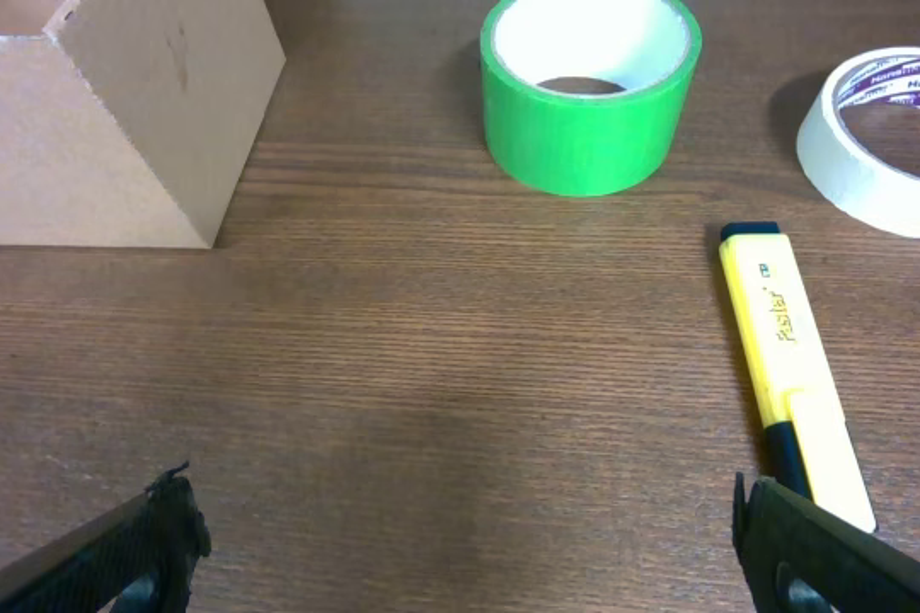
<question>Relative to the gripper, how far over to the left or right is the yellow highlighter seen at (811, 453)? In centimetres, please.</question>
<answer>From here, 10.4 cm right.</answer>
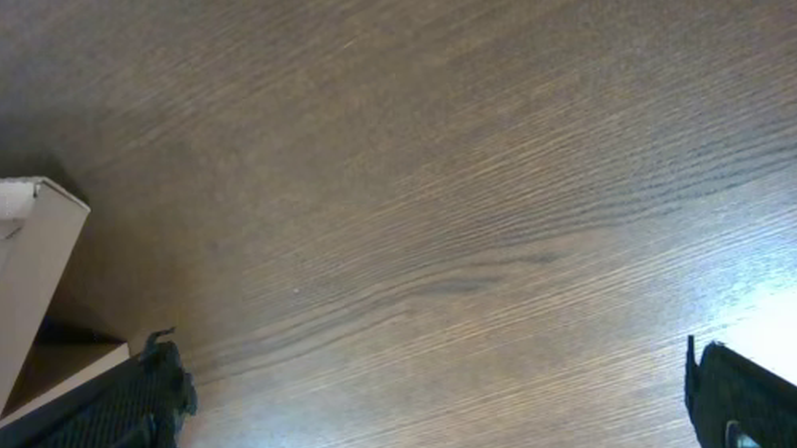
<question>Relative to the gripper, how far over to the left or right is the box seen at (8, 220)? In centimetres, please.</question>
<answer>From here, 29.9 cm left.</answer>
